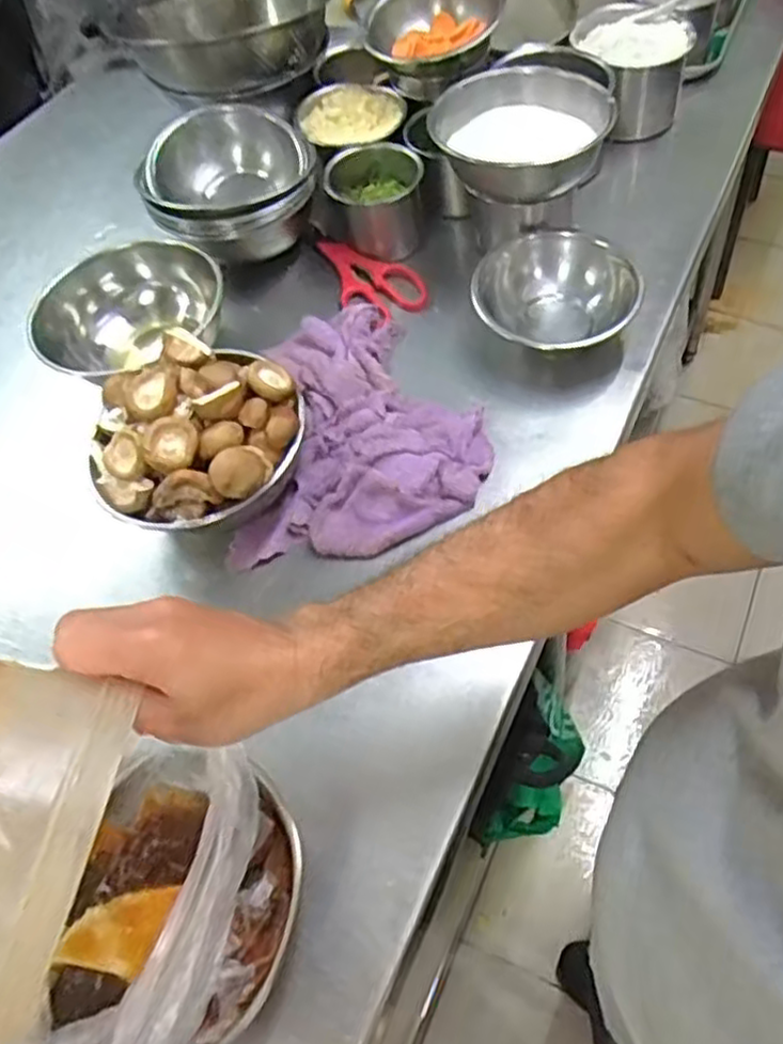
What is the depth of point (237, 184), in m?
0.708
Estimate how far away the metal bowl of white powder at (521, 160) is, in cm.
71.8
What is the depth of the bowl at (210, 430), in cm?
59.4
